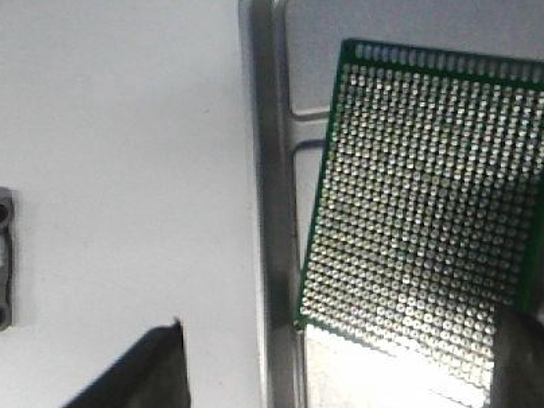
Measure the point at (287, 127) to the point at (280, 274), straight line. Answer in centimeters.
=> 4 centimeters
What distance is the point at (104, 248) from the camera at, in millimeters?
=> 239 millimeters
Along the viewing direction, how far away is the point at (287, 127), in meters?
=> 0.18 meters
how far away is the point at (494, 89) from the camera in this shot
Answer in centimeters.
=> 15 centimeters
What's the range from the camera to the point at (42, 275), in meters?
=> 0.26 meters
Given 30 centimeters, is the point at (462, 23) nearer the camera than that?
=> yes
